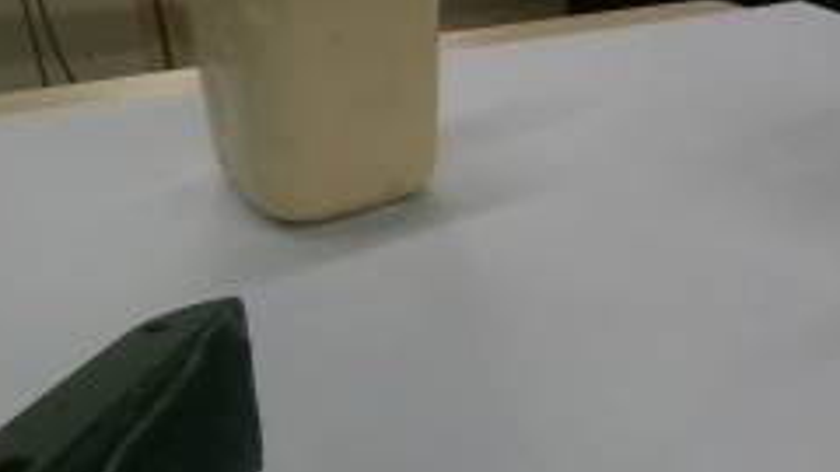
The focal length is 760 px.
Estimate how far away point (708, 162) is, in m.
0.397
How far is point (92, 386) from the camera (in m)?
0.070
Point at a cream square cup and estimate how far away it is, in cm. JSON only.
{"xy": [313, 15], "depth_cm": 26.4}
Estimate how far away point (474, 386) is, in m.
0.242
